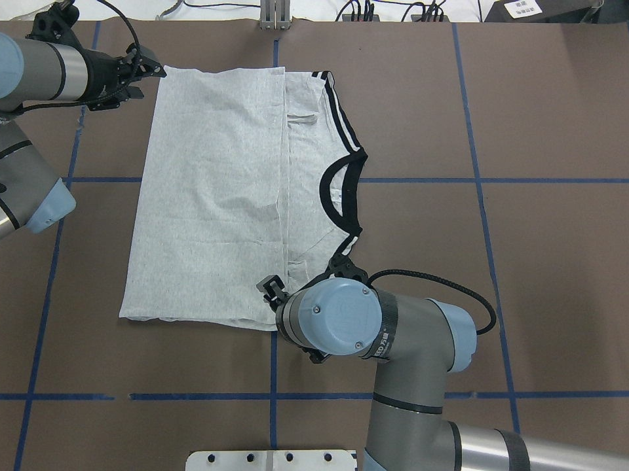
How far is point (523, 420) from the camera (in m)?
0.75
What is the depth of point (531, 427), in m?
0.74
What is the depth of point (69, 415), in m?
0.74
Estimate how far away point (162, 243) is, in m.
0.85
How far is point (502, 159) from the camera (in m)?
0.93
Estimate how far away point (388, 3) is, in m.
1.21
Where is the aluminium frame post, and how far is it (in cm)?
(274, 14), 99.2 cm
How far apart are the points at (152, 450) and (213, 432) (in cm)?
9.9
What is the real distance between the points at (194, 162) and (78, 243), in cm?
26.4
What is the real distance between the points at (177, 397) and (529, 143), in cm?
83.4
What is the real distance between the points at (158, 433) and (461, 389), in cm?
50.3
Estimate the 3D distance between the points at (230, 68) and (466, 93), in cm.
50.8
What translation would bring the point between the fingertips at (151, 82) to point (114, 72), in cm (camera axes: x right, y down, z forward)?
-1.5, 3.0, -13.4
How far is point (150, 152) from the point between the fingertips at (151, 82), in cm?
15.3
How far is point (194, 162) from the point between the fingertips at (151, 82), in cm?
16.7
